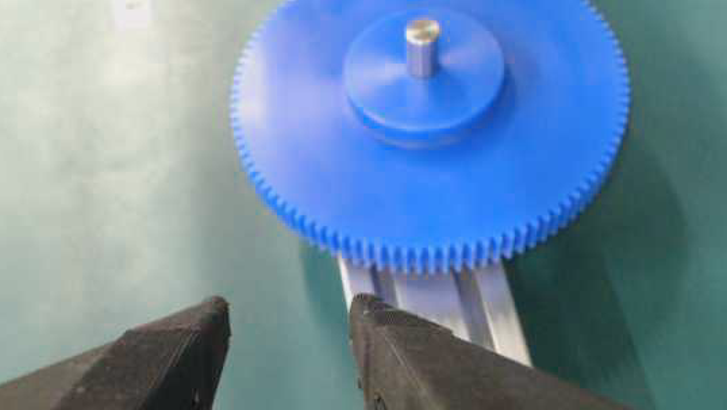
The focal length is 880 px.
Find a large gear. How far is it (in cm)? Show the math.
Pixel: (450, 171)
Edges: (231, 113), (627, 113)
Apparent span = 627 - 231 = 396 px
Actual span ~ 14.6 cm
Distance from the camera = focal length * actual span / apparent span = 880 * 14.6 / 396 = 32.4 cm
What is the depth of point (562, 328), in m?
0.34
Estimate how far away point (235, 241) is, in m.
0.37
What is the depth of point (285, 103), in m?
0.34
